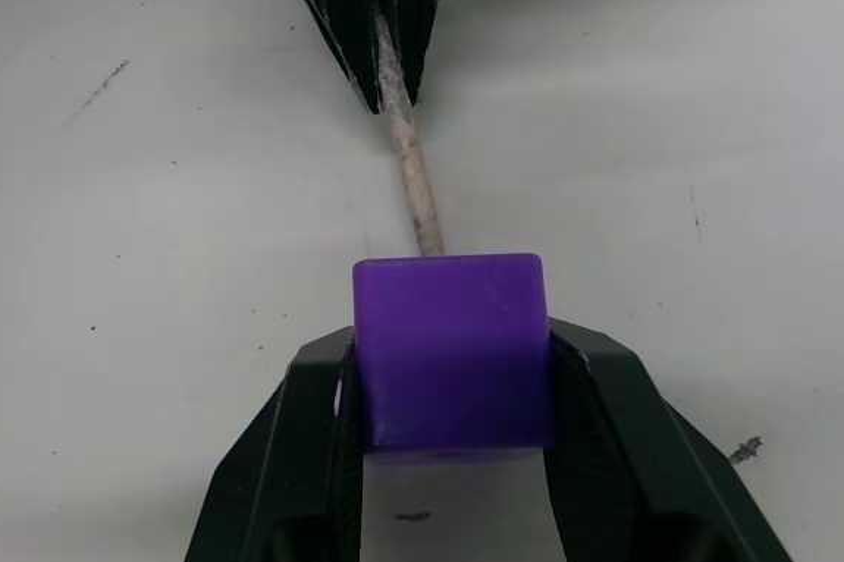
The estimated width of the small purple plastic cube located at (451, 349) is 26 millimetres.
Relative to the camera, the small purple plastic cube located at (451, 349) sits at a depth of 79 millimetres.
